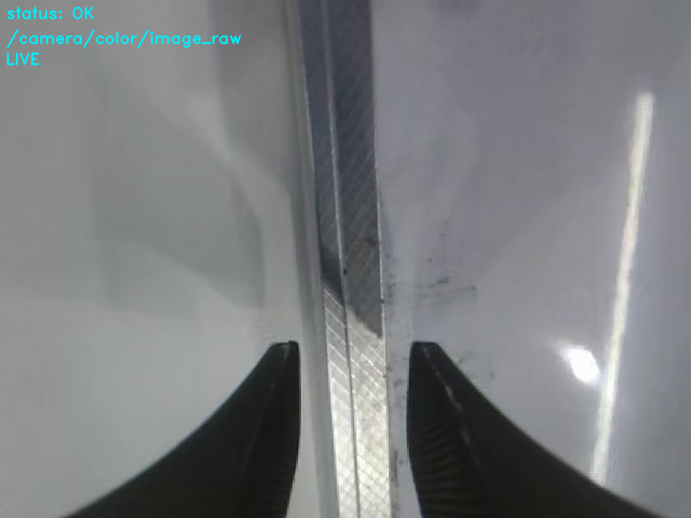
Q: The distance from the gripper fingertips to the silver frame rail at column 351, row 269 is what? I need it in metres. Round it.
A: 0.03 m.
